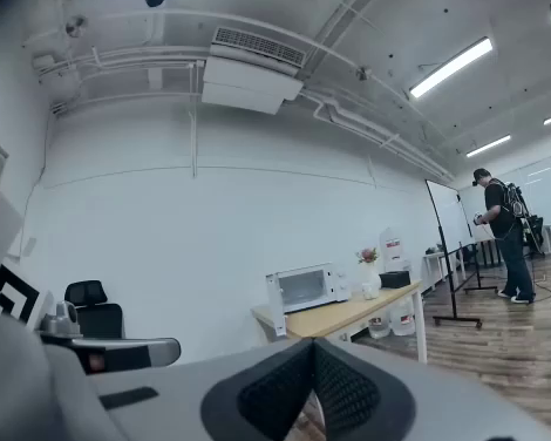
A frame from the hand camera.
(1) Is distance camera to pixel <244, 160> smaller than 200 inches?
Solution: yes
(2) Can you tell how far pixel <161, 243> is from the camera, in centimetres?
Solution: Looks like 145.0 centimetres.
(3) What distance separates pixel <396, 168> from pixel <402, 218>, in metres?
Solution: I'd say 1.238 metres.
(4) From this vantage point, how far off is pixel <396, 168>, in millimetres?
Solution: About 3257 millimetres from the camera.
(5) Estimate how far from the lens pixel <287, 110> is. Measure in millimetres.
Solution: It's roughly 2525 millimetres from the lens.
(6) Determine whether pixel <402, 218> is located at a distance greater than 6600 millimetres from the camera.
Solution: no
